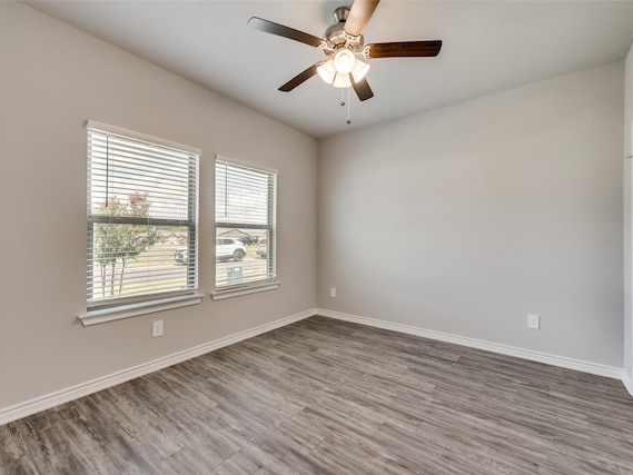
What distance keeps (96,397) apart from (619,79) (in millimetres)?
4800

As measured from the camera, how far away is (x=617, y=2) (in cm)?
172

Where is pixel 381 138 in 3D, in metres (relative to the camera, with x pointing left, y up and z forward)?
(-0.85, 1.29, 3.69)

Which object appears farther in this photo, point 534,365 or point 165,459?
point 534,365

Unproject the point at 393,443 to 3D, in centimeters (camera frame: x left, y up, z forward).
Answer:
(-45, -118, 163)

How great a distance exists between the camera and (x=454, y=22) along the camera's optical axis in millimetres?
1949

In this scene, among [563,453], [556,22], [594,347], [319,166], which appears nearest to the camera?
[563,453]

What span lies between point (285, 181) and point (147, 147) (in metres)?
1.69

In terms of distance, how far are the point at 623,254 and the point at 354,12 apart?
2.77 meters

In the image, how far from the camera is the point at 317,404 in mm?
2029

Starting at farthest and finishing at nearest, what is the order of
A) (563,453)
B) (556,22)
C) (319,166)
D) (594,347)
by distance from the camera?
(319,166)
(594,347)
(556,22)
(563,453)

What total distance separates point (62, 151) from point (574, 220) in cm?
413

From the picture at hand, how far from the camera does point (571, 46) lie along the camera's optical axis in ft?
6.98

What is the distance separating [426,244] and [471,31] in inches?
80.6

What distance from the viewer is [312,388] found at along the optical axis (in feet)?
7.34

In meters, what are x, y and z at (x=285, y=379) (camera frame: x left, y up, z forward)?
(0.25, -1.18, 2.38)

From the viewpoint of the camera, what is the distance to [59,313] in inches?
81.9

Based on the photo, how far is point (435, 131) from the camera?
10.6 ft

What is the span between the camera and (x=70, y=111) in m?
2.12

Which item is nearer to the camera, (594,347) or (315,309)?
(594,347)

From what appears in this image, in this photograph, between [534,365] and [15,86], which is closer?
[15,86]

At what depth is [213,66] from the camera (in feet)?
8.35

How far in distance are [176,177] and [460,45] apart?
264cm
